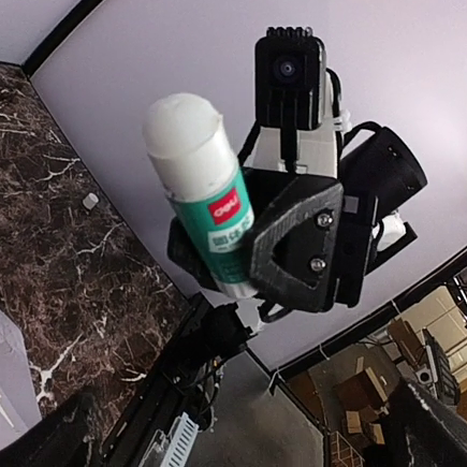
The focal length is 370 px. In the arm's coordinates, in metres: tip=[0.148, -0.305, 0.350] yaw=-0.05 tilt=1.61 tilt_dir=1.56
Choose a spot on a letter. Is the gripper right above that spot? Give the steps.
Letter: at (228, 206)
Spot straight below the gripper: left of the picture
Gap right in the picture ≈ -0.040 m, ignoring height (the point only appears right of the landing spot because of the viewpoint)
Gap up in the picture ≈ 0.033 m
Picture right, in the arm's axes = (cos(yaw), sin(yaw)) = (cos(-0.05), sin(-0.05)) = (0.999, -0.050)
Picture up, in the arm's axes = (-sin(yaw), cos(yaw)) = (0.050, 0.999)
Move = gap right × picture right + gap up × picture up = -0.040 × (0.999, -0.050) + 0.033 × (0.050, 0.999) = (-0.038, 0.035) m
Target = tip + move = (0.148, -0.305) + (-0.038, 0.035) = (0.110, -0.270) m
Distance to move = √((-0.038)² + 0.035²) = 0.052 m
Lined up (within 0.02 m)? 0.052 ≥ 0.02, so no
